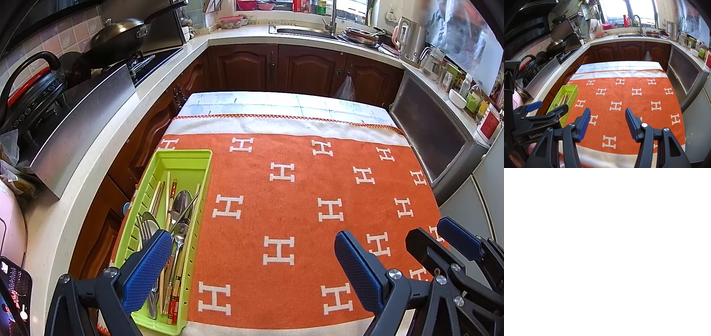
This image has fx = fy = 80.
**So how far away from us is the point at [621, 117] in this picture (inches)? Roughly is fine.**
11 in

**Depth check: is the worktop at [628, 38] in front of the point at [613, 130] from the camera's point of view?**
no

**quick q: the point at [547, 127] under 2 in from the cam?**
no

